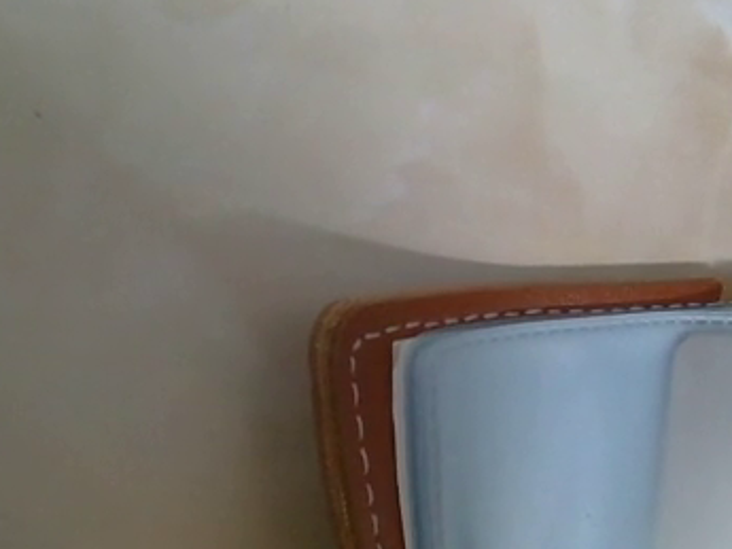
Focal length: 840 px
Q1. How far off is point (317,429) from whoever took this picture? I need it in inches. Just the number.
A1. 3.3

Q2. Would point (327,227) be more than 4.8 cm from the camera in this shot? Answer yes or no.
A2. yes

